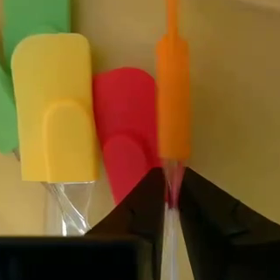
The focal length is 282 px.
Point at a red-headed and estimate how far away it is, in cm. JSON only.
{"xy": [124, 128], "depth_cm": 11.4}
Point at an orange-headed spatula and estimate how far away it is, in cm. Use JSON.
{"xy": [172, 68], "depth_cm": 10.6}
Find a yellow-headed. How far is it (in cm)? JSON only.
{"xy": [54, 102], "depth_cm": 11.0}
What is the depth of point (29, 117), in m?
0.11
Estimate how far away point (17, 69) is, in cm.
11.1
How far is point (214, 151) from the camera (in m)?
0.12
